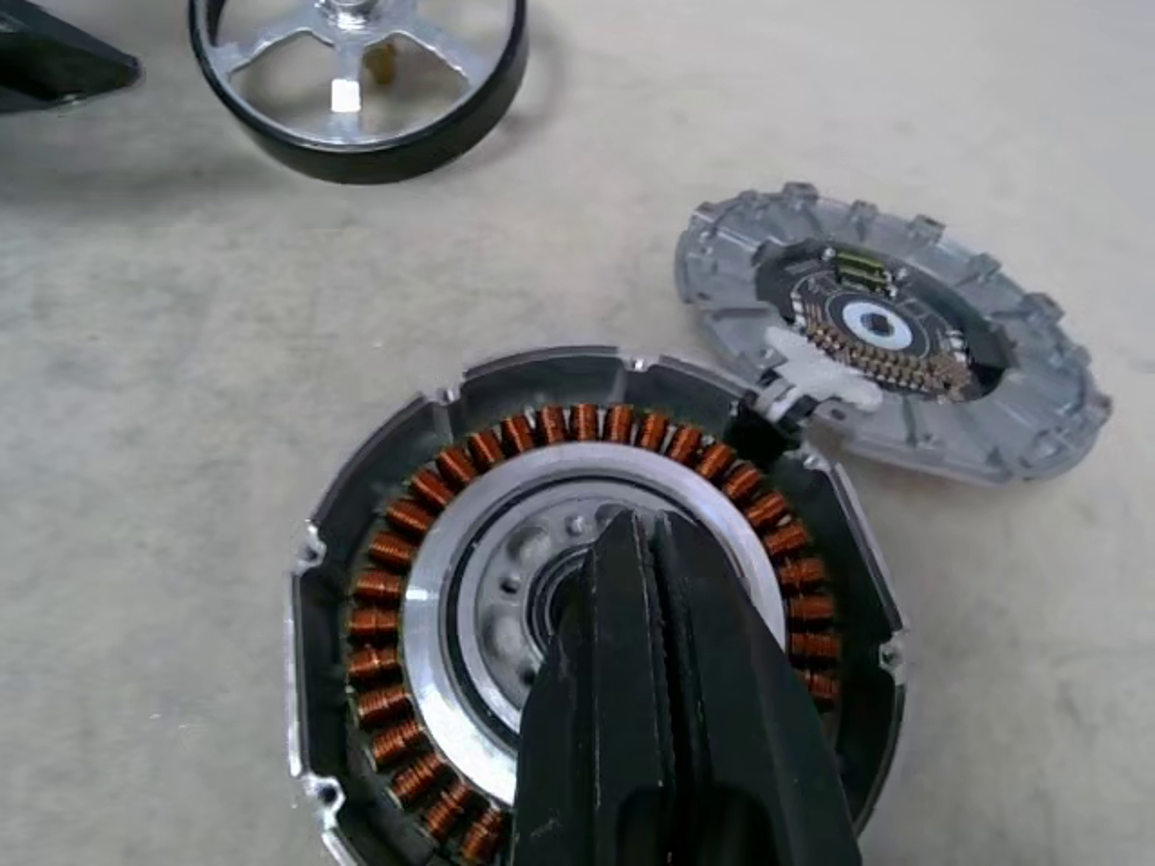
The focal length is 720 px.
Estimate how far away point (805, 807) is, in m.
0.056
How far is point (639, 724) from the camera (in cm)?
6.1
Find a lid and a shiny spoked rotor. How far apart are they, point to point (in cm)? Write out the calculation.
Lid: at (993, 401), depth ≈ 13.9 cm
Shiny spoked rotor: at (415, 94), depth ≈ 20.1 cm
Gap in the image plane ≈ 15.6 cm
Depth gap = 20.1 - 13.9 = 6.2 cm
Total distance = sqrt(gap in the image plane^2 + depth gap^2) = sqrt(15.6^2 + 6.2^2) = 16.8 cm
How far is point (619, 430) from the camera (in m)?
0.114
